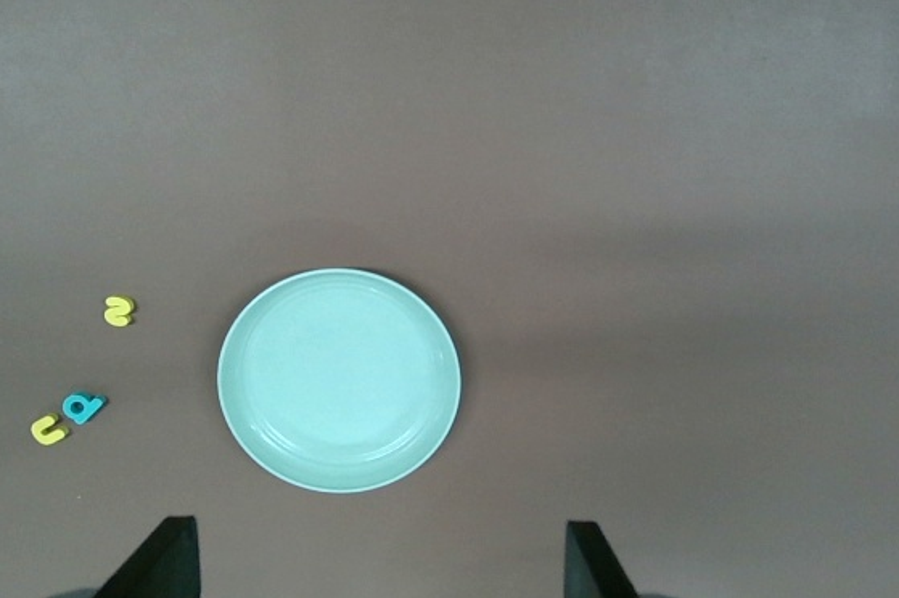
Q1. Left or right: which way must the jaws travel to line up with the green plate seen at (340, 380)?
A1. Left

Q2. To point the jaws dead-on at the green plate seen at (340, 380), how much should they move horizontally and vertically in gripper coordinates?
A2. 6.1 centimeters to the left, 4.4 centimeters down

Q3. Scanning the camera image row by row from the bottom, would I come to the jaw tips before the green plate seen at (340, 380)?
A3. Yes

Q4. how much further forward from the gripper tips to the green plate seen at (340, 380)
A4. 36.6 centimeters

